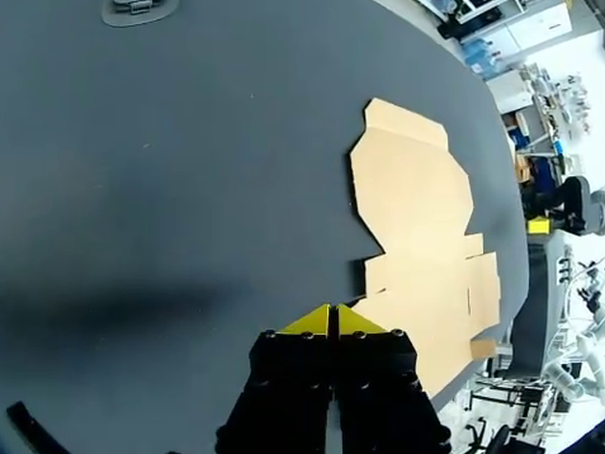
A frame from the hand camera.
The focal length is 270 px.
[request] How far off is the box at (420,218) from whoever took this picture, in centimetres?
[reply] 30.0 centimetres or so.
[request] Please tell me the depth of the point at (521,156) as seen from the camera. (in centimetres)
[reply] It's 276.5 centimetres away.
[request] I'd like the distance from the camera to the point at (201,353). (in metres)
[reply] I'd say 0.165 metres.
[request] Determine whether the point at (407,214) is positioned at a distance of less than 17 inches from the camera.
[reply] Yes.
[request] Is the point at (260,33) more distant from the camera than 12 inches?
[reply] No.
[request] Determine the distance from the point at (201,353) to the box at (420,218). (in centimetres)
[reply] That's roughly 27.1 centimetres.
